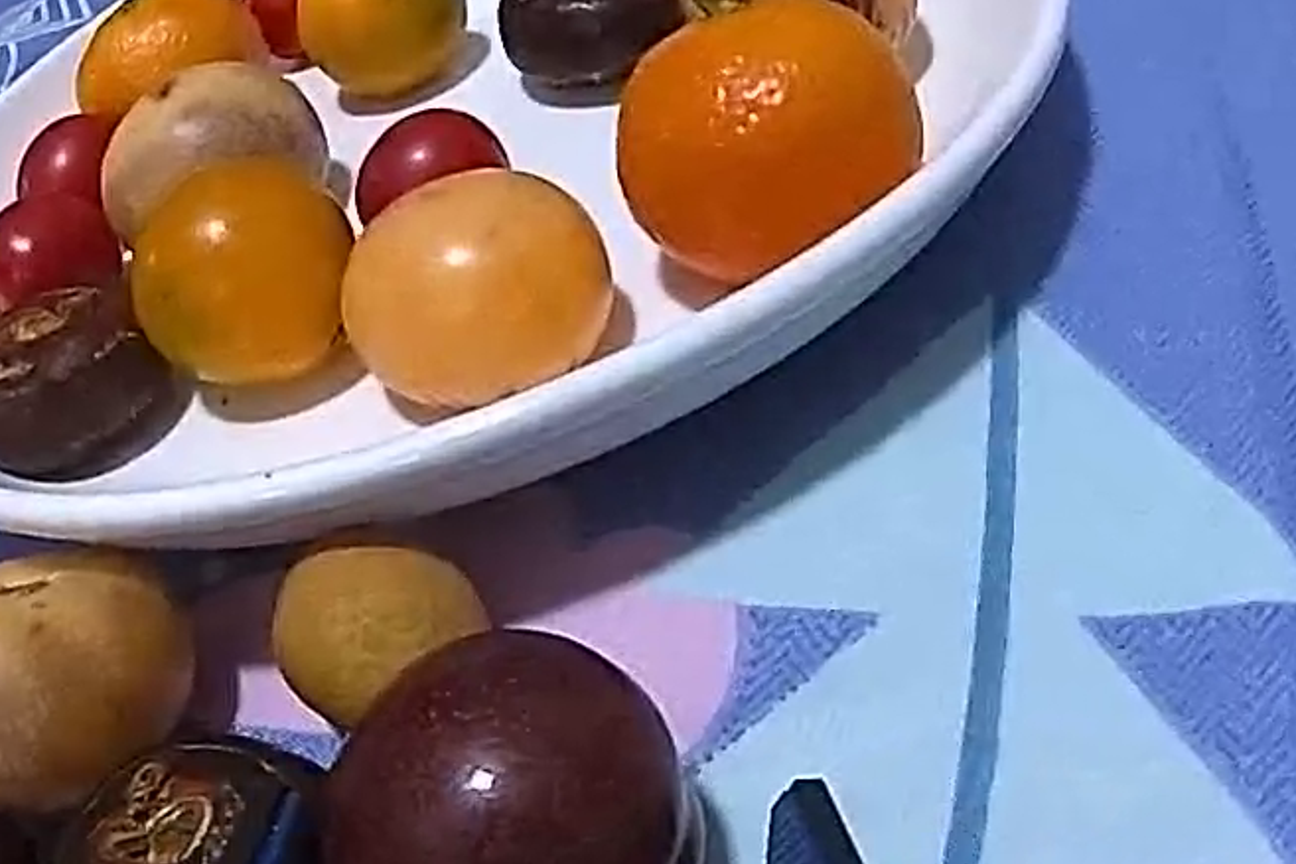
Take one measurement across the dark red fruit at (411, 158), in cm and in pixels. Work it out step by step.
Physical size ≈ 2.4 cm
Edge pixels: (355, 182), (488, 128)
Apparent size = sqrt((488 - 355)^2 + (182 - 128)^2) = 144 px
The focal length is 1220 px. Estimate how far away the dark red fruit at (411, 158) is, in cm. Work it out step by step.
Depth = focal length * physical size / apparent size = 1220 * 2.4 / 144 = 20.3 cm
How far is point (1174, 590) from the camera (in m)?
0.136
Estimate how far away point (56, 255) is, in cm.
22.0
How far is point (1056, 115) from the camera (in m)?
0.204
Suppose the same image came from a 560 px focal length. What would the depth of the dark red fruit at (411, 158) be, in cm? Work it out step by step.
Depth = focal length * physical size / apparent size = 560 * 2.4 / 144 = 9.3 cm
